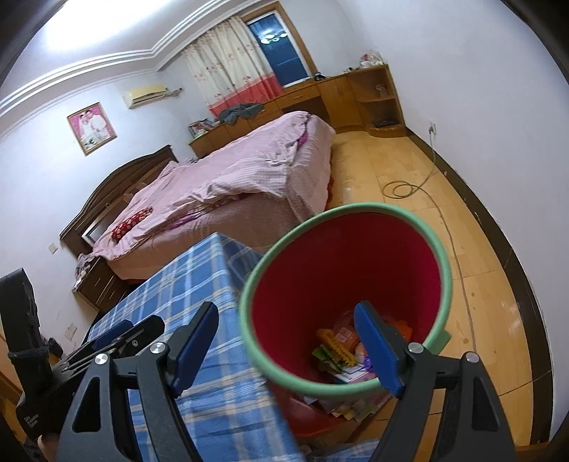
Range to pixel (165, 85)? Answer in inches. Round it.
99
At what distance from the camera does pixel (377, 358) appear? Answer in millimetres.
83
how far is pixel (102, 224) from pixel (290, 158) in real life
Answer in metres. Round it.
2.14
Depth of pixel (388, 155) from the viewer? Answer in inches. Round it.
65
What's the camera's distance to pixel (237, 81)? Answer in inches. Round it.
102
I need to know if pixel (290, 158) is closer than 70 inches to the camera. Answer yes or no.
Yes
